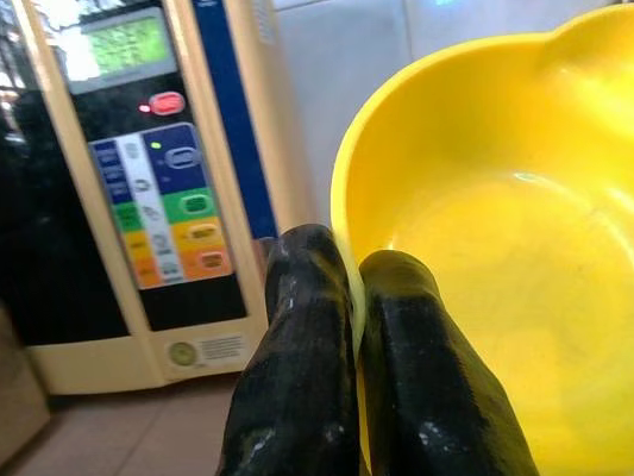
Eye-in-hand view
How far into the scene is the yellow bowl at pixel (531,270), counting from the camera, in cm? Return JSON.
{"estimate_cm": 14.1}
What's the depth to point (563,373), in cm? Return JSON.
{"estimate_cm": 13.1}
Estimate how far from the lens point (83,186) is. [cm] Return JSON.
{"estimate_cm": 30.7}
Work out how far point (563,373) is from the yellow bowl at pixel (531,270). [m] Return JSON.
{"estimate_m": 0.030}
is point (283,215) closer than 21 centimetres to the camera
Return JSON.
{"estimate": false}
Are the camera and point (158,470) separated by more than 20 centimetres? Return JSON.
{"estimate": true}
